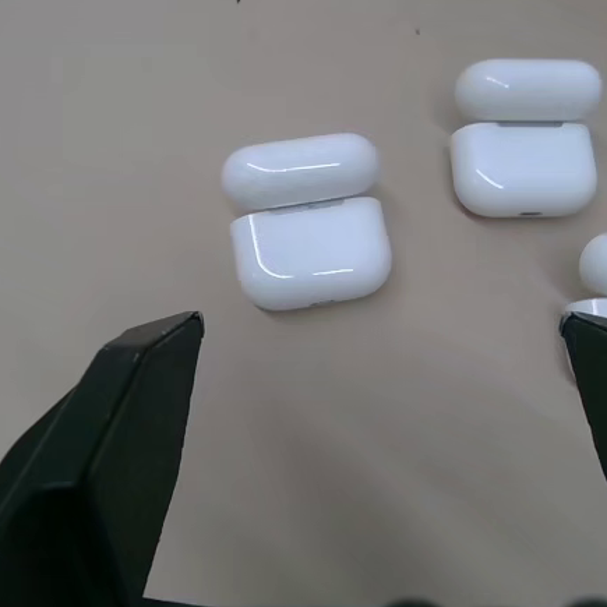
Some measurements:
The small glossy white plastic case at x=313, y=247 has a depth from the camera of 6.5 in.
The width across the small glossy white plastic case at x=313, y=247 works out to 1.8 in.
